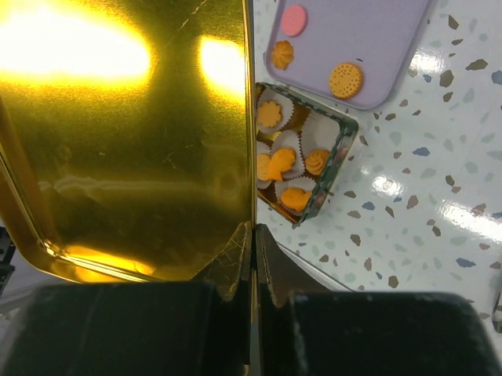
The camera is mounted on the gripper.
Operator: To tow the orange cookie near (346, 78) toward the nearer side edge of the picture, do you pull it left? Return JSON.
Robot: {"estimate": "no"}
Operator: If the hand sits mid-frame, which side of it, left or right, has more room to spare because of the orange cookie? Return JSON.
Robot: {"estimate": "left"}
